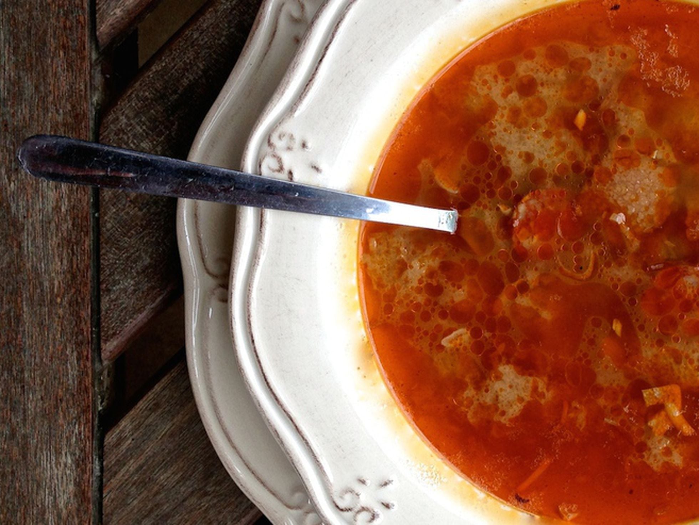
(1) What's the straight distance from the chopped carrot strip at (x=669, y=406) over to the metal spoon at (x=209, y=184)? (in inches) Round it.
Solution: 6 inches.
(2) Work out how far the metal spoon is from the camera's viewpoint. (in inches) Round it.
Solution: 11 inches.
